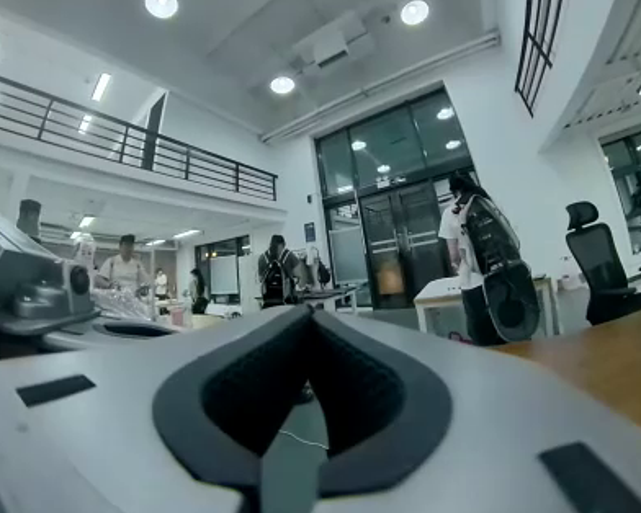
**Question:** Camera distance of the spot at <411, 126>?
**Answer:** 456.1 centimeters

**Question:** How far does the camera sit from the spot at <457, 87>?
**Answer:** 373.4 centimeters

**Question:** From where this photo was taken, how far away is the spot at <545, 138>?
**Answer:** 275.6 centimeters

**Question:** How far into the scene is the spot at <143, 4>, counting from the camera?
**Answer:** 221.1 centimeters

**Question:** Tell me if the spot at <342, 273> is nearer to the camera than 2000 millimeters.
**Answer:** no

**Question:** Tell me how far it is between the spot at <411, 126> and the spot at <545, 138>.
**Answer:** 262.0 centimeters

